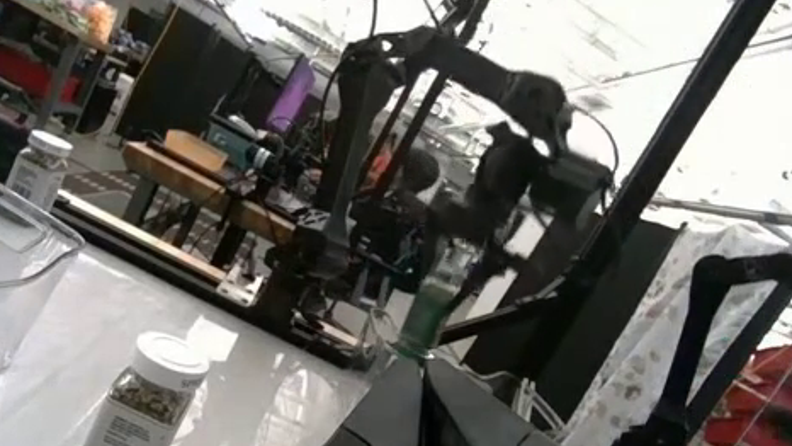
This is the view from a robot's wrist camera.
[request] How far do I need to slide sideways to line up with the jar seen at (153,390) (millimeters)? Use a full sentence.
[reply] The left-right offset of the jar seen at (153,390) with respect to the end effector is 136 millimeters to the left.
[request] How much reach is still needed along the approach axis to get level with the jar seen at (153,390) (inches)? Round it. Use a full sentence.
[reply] Only counting the approach direction, the jar seen at (153,390) is forward of the fingertip plane by 7 inches.
